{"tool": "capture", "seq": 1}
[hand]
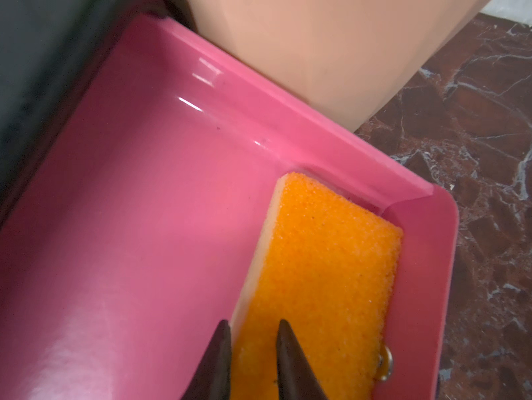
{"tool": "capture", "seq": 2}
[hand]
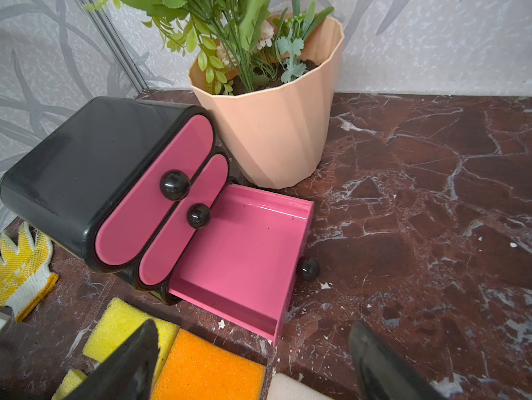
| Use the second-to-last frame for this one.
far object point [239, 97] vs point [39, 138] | point [239, 97] |
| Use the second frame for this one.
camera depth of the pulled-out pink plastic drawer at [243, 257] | 32.1 centimeters |
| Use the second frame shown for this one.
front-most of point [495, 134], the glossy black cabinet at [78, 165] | the glossy black cabinet at [78, 165] |
